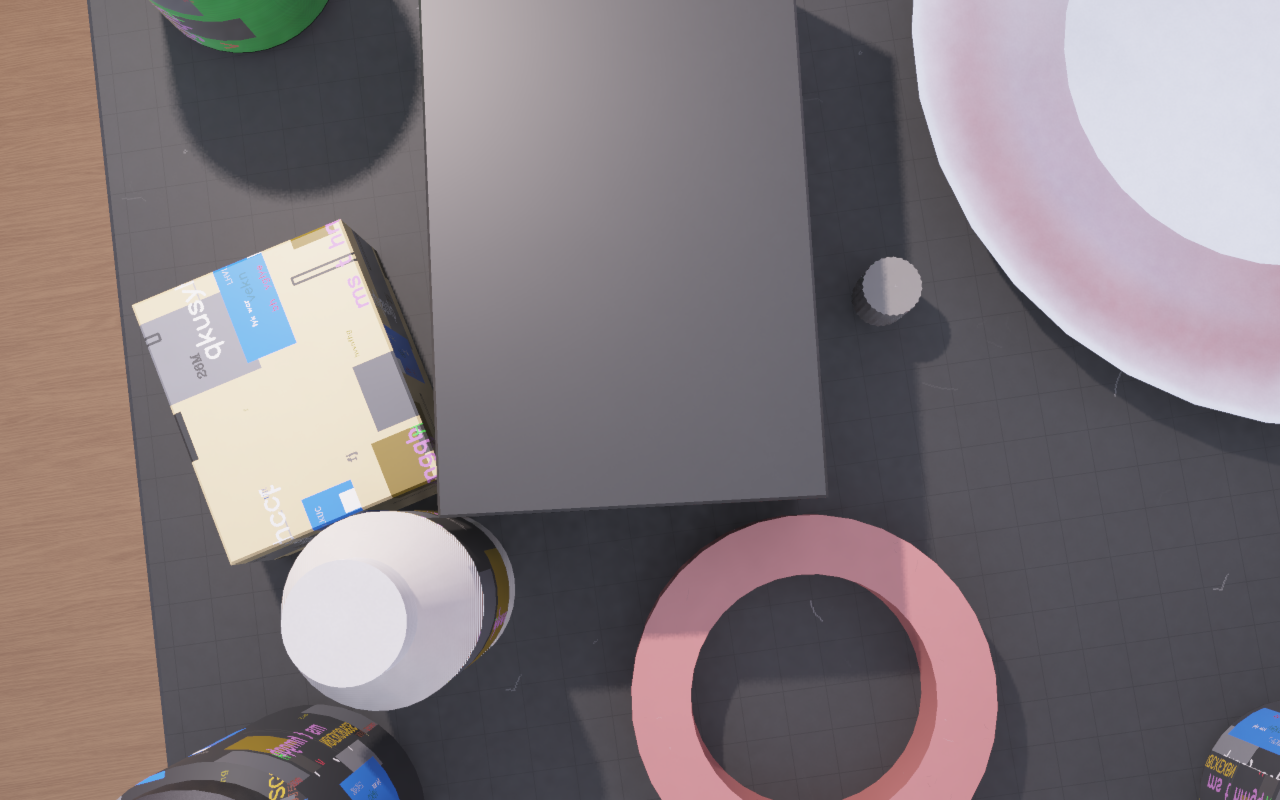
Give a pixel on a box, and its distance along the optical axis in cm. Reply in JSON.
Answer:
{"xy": [295, 391], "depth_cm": 36.6}

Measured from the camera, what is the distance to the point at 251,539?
36.2cm

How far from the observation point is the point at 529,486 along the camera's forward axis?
334 mm

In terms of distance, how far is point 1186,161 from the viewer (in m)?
0.411

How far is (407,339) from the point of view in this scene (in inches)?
15.88

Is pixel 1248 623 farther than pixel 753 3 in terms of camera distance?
Yes

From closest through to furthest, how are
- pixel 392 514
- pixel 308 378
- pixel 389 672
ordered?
1. pixel 389 672
2. pixel 392 514
3. pixel 308 378

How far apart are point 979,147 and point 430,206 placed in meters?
0.180

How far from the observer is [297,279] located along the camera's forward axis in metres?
0.368

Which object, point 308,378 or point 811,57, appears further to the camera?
point 811,57

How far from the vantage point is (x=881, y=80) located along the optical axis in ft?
1.377

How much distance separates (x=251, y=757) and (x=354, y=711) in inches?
3.45

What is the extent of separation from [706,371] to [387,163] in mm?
154

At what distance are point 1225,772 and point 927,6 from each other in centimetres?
25.9

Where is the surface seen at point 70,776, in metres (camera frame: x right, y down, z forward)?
(-0.544, 0.360, 1.171)

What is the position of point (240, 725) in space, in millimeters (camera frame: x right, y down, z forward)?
(-132, 108, 405)

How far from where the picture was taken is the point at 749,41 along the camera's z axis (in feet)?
1.126

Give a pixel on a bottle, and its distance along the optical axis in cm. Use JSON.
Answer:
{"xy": [394, 605], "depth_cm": 29.1}

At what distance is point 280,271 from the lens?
36.9cm
